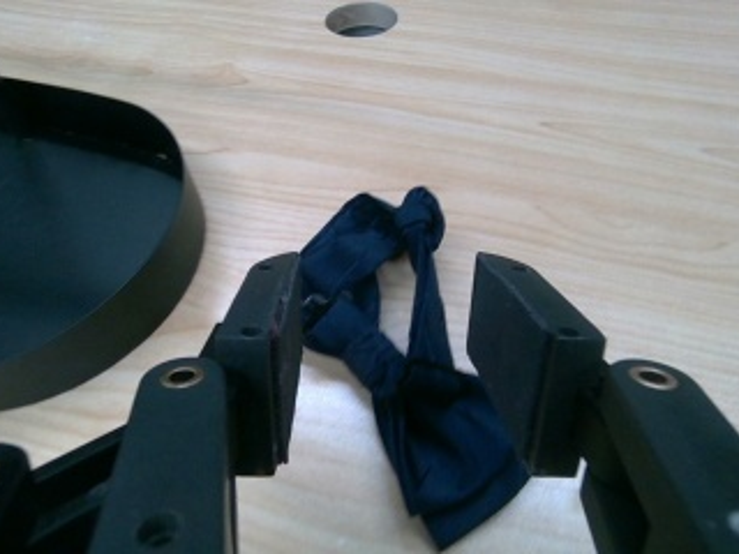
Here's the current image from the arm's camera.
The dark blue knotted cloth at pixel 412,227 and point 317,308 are 4.5 centimetres apart.
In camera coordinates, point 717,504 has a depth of 5.0 centimetres.
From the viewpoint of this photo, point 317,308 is 17.7 centimetres away.
